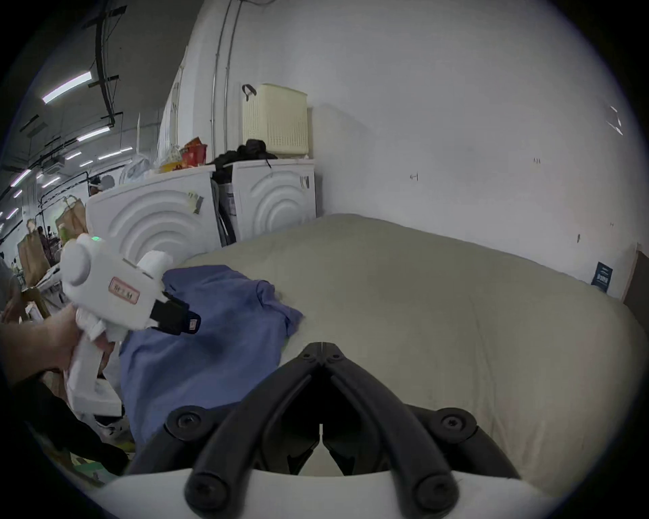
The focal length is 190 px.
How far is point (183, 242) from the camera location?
2.099 feet

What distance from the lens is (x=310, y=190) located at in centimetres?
113.9

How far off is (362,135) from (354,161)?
171 millimetres

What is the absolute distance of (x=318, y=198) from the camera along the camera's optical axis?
1.336m

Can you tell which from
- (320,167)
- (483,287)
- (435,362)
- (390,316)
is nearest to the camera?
(435,362)

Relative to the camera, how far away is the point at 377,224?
3.086ft

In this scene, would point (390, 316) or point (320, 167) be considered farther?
point (320, 167)

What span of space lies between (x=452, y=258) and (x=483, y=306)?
0.282 metres

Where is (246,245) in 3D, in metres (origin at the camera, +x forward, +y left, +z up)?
(0.695, 0.301, 0.057)

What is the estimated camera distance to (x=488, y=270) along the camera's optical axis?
1.552ft

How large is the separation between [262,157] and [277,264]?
0.629 meters

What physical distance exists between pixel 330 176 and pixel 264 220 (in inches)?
22.26

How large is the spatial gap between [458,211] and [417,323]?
761 millimetres

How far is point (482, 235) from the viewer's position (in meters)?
0.722

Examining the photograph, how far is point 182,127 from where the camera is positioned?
125.1 cm

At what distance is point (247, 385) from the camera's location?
21.2 centimetres

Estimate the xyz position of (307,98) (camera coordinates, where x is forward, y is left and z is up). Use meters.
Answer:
(1.058, 0.122, 1.164)

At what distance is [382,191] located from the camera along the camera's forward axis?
1015 mm

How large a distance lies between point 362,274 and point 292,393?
1.407ft

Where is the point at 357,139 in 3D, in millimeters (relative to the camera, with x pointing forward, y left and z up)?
(983, -196, 716)

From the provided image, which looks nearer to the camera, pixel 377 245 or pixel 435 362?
pixel 435 362

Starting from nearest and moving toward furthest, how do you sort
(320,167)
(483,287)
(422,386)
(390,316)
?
(422,386), (390,316), (483,287), (320,167)

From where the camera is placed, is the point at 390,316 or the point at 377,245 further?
the point at 377,245
